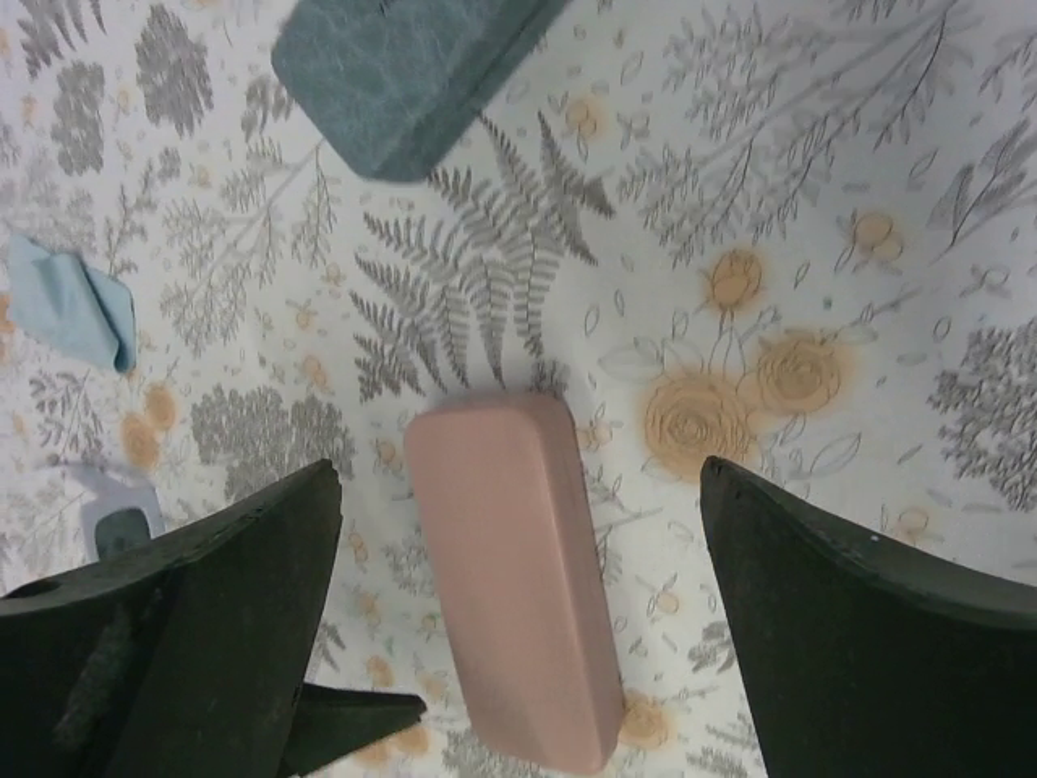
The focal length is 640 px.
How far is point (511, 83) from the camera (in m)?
0.242
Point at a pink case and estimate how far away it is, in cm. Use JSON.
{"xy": [495, 462], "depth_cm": 24.9}
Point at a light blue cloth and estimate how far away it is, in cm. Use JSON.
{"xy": [67, 303], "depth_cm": 40.1}
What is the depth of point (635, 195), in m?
0.230
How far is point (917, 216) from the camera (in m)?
0.192
